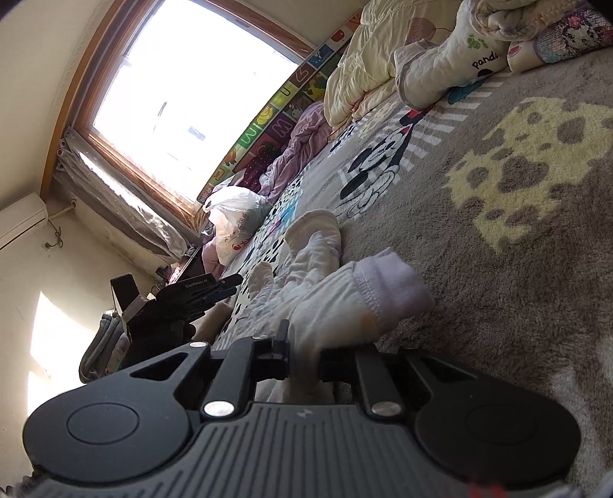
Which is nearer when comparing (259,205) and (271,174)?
(259,205)

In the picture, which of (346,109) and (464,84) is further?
(346,109)

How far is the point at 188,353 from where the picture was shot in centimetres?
8.0

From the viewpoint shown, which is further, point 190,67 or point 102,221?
point 102,221

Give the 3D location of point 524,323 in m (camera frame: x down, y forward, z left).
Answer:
(0.029, 0.096, -0.099)

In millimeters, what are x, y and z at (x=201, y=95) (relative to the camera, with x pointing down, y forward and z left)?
(-1123, 1641, 692)

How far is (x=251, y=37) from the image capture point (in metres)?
1.433

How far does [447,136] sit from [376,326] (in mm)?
279

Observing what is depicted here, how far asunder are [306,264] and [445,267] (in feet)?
0.437

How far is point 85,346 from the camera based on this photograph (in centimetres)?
151.4

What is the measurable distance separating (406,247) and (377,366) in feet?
0.530

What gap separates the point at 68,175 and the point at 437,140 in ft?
9.146

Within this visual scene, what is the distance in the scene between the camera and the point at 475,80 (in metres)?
0.271

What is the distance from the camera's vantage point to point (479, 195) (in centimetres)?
17.1

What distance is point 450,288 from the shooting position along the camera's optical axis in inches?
5.91

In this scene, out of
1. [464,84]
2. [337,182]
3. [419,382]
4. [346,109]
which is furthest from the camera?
[346,109]

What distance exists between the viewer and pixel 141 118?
171.4 centimetres

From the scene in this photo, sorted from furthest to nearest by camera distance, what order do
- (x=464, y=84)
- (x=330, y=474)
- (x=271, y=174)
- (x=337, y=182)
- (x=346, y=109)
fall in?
(x=271, y=174)
(x=346, y=109)
(x=337, y=182)
(x=464, y=84)
(x=330, y=474)

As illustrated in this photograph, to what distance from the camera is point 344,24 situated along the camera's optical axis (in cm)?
124.9

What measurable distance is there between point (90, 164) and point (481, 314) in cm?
249.0

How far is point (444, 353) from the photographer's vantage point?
0.417ft

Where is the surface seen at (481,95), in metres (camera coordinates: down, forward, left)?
(-0.197, 0.252, -0.215)

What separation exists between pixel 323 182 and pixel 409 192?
40.2cm
